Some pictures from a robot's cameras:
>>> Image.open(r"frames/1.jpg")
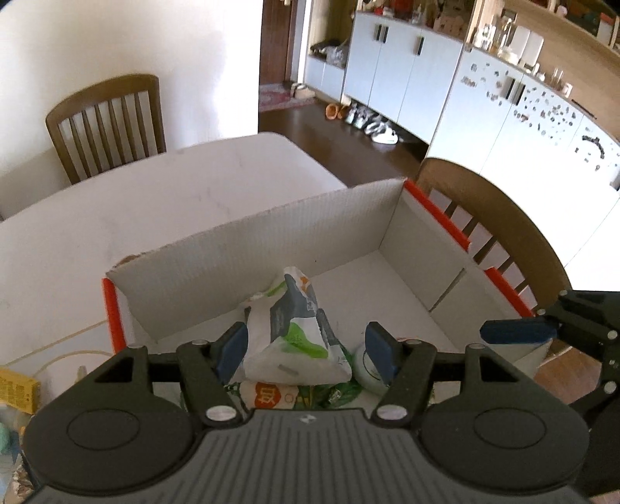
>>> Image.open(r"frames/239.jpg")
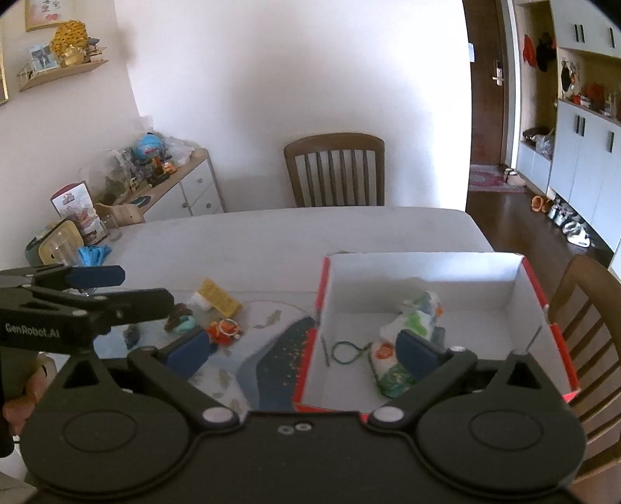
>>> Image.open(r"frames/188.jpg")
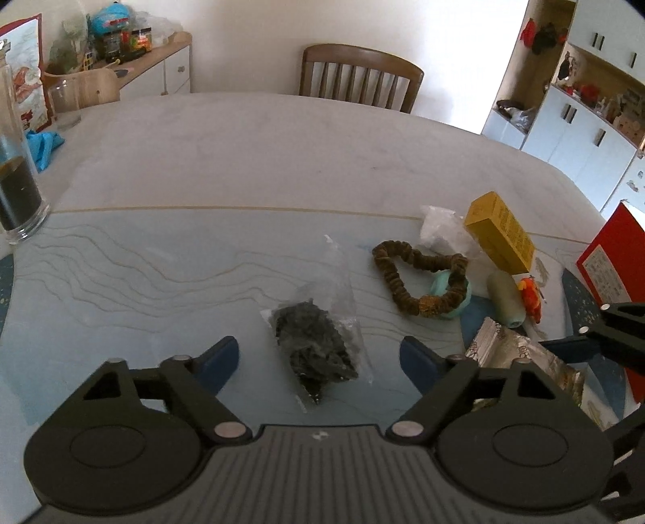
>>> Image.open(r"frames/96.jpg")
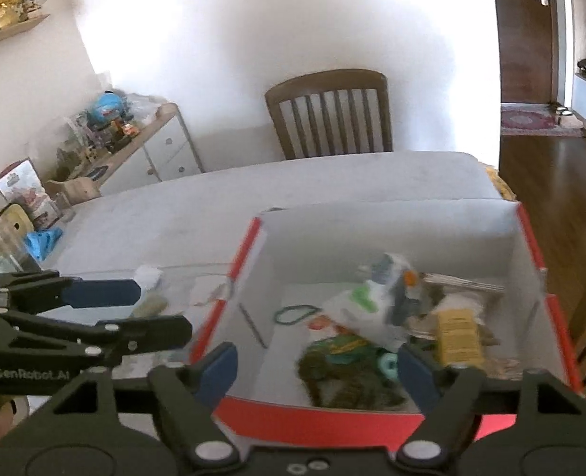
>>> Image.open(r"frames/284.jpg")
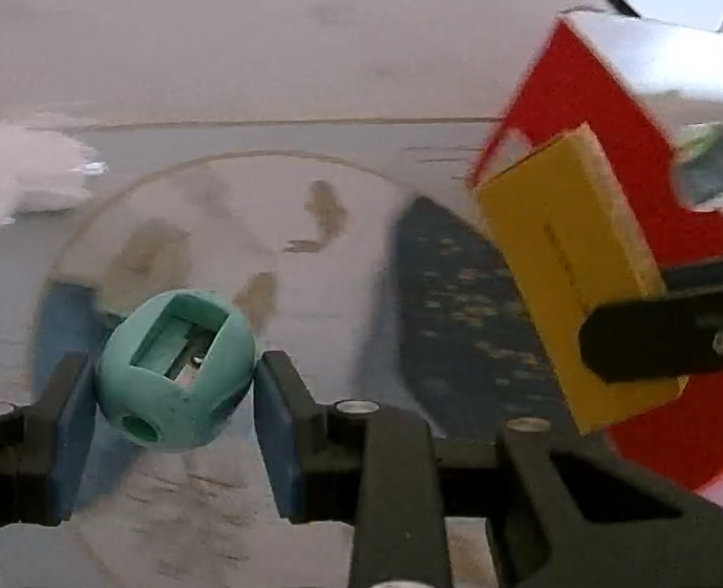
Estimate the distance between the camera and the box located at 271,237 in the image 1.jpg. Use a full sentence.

The z-distance from the camera to the box located at 271,237 in the image 1.jpg is 23.4 cm.

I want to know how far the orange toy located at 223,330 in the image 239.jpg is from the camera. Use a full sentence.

From the lens, the orange toy located at 223,330 in the image 239.jpg is about 41.7 cm away.

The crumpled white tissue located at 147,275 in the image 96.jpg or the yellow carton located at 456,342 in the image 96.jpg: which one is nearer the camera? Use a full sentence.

Between the crumpled white tissue located at 147,275 in the image 96.jpg and the yellow carton located at 456,342 in the image 96.jpg, the one more in the foreground is the yellow carton.

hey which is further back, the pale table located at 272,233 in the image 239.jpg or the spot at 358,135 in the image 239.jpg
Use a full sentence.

From the camera's viewpoint, the farther of the pale table located at 272,233 in the image 239.jpg and the spot at 358,135 in the image 239.jpg is the spot at 358,135 in the image 239.jpg.

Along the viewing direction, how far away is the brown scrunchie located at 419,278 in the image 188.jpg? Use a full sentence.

The brown scrunchie located at 419,278 in the image 188.jpg lies at roughly 22.0 cm from the camera.

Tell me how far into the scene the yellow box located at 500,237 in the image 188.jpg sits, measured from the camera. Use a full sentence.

The camera sees the yellow box located at 500,237 in the image 188.jpg at a depth of 20.8 cm.

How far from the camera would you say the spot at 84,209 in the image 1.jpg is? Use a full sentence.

The scene depth at the spot at 84,209 in the image 1.jpg is 34.0 cm.

